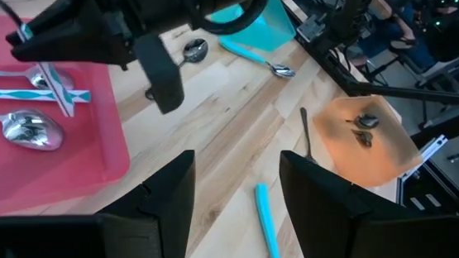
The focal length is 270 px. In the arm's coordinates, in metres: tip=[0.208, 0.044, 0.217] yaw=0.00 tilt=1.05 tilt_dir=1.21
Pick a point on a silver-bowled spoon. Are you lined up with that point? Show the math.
Silver-bowled spoon: pixel (30, 129)
Going straight down, the gripper lands at: (107, 242)
Gap right in the picture: about -0.102 m
Gap up in the picture: about 0.096 m
Picture right, in the arm's axes = (cos(yaw), sin(yaw)) = (cos(0.00), sin(0.00)) = (1.000, 0.000)
Picture up, in the arm's axes = (-sin(yaw), cos(yaw)) = (0.000, 1.000)
Move = gap right * picture right + gap up * picture up = -0.102 * (1.000, 0.000) + 0.096 * (0.000, 1.000) = (-0.102, 0.096) m
New position = tip + move = (0.208, 0.044) + (-0.102, 0.096) = (0.106, 0.140) m
Length of the move = sqrt((-0.102)^2 + 0.096^2) = 0.140 m
Lined up (within 0.02 m)? 0.140 >= 0.02, so no
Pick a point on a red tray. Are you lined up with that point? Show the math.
Red tray: pixel (6, 178)
Going straight down, the gripper lands at: (107, 242)
Gap right in the picture: about -0.105 m
Gap up in the picture: about 0.047 m
Picture right, in the arm's axes = (cos(yaw), sin(yaw)) = (cos(0.00), sin(0.00)) = (1.000, 0.000)
Picture up, in the arm's axes = (-sin(yaw), cos(yaw)) = (0.000, 1.000)
Move = gap right * picture right + gap up * picture up = -0.105 * (1.000, 0.000) + 0.047 * (0.000, 1.000) = (-0.105, 0.047) m
New position = tip + move = (0.208, 0.044) + (-0.105, 0.047) = (0.103, 0.091) m
Length of the move = sqrt((-0.105)^2 + 0.047^2) = 0.115 m
Lined up (within 0.02 m)? 0.115 >= 0.02, so no
